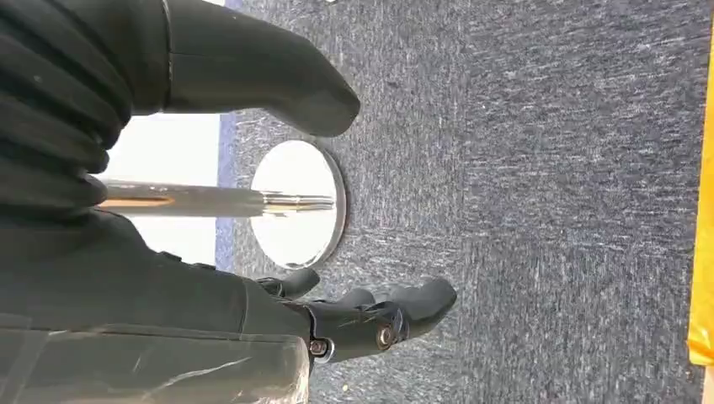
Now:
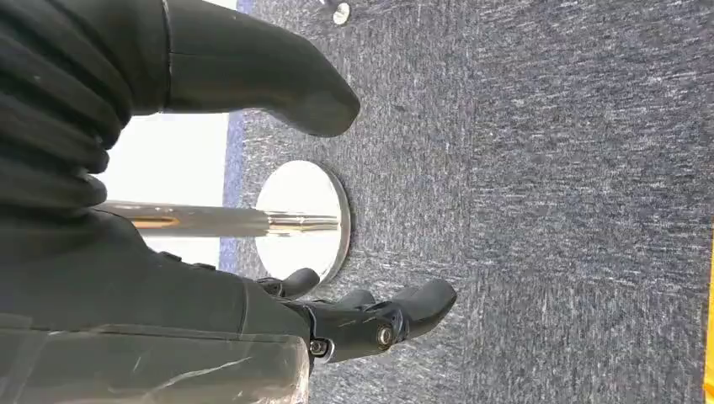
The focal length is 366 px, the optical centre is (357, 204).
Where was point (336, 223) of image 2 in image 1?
[331, 202]
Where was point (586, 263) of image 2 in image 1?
[577, 231]
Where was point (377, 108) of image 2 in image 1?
[370, 86]
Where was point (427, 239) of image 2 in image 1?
[421, 213]
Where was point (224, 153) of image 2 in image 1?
[217, 137]
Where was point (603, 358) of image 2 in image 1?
[593, 320]
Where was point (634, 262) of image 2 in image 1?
[623, 227]
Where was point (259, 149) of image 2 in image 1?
[253, 131]
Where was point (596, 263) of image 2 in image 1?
[586, 230]
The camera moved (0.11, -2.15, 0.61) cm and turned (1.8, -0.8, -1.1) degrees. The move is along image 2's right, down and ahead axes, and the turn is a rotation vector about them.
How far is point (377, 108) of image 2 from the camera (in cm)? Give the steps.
Match in image 1: (370, 86)
Lens distortion: small
With the camera's turn undone = (370, 86) rotated by (-1.8, 0.8, 1.1) degrees = (377, 99)
Shift in y = 99 - 108 = -9 px, too small to triangulate
Depth by eye ≈ 72.0 cm
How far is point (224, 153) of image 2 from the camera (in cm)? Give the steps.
Match in image 1: (217, 137)
Lens distortion: small
With the camera's turn undone = (217, 137) rotated by (-1.8, 0.8, 1.1) degrees = (225, 147)
Shift in y = 147 - 153 = -6 px, too small to triangulate
Depth by eye ≈ 110.6 cm
